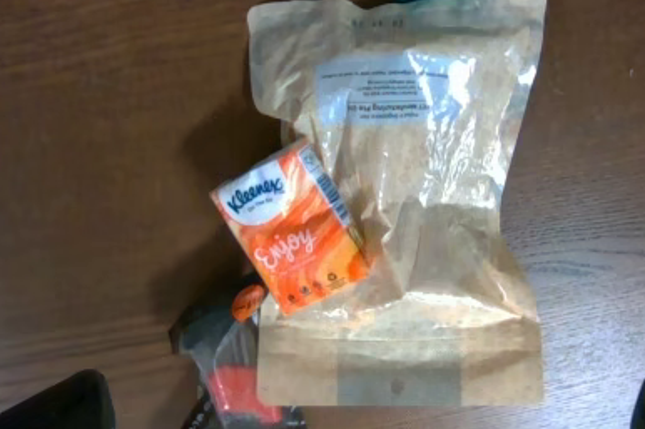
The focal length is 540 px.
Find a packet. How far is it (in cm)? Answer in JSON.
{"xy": [393, 80], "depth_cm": 26.0}
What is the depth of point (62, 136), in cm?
28.6
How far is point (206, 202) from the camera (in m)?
0.300
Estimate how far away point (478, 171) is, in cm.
29.5
